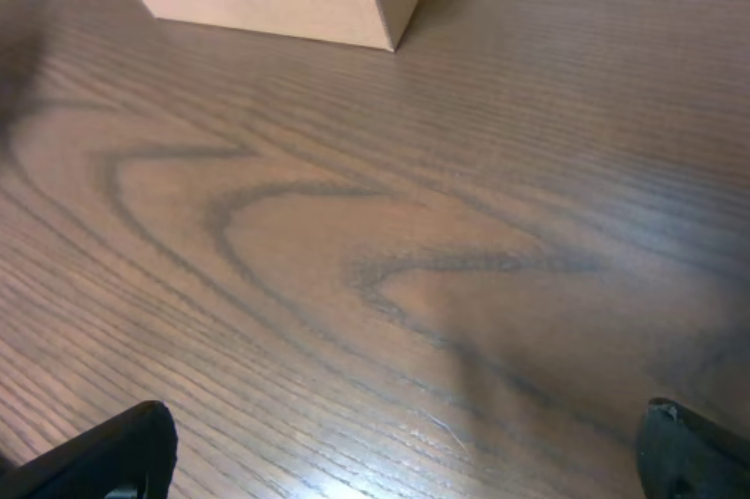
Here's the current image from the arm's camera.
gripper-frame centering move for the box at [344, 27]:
left: 34 mm, up: 81 mm
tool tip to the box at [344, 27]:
249 mm
